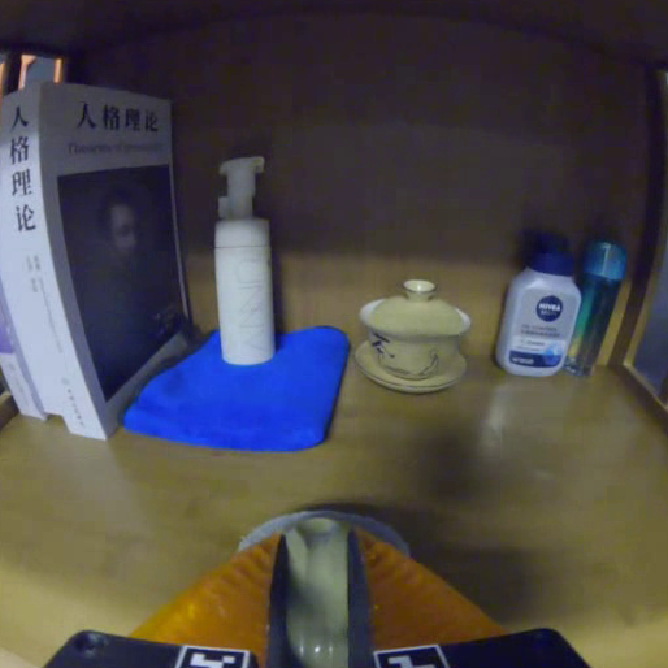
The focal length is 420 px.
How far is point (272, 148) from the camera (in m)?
0.28
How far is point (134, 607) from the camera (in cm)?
14.3
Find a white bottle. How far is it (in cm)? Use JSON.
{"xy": [541, 302], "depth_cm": 29.2}
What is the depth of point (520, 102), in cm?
23.5
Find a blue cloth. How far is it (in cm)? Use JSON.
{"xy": [217, 406], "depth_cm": 26.1}
